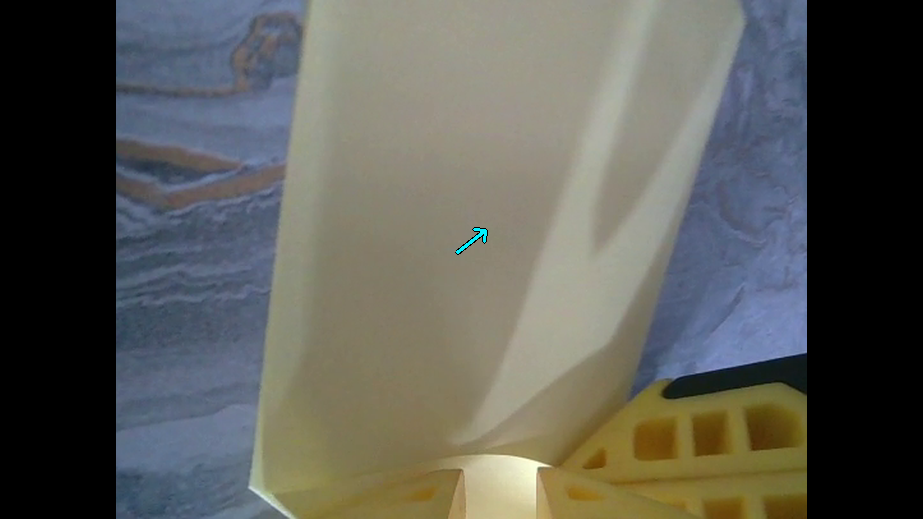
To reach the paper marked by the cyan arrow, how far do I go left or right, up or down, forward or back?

2 millimetres left; 46 millimetres up; 16 millimetres forward

